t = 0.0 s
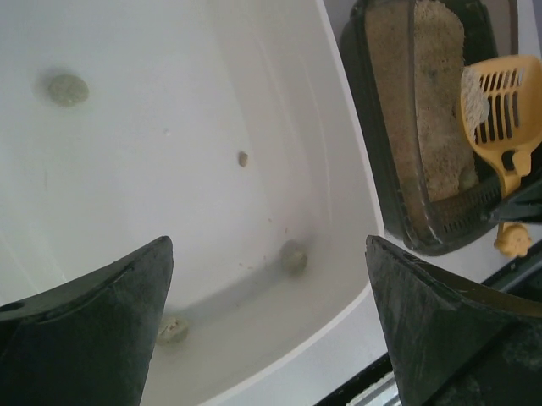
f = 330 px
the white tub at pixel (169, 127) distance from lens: 33.7 cm
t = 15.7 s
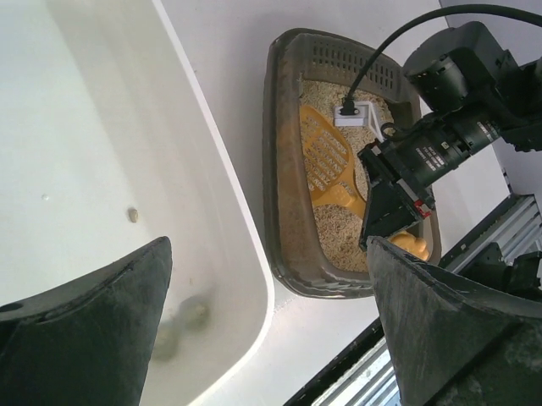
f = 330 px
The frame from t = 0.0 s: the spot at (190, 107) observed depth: 34.7 cm
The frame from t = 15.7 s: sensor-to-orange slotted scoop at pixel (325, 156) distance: 40.9 cm
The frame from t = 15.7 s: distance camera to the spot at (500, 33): 70.2 cm
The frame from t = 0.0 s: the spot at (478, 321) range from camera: 6.8 cm
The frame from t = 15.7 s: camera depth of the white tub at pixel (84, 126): 35.6 cm
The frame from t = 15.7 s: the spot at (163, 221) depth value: 38.4 cm
